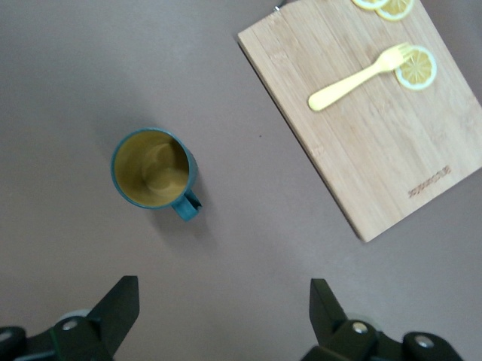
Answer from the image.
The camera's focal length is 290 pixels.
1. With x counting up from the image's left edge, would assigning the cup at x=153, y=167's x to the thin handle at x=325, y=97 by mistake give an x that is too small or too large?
too small
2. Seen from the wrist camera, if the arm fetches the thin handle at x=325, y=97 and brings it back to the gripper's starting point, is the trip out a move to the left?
no
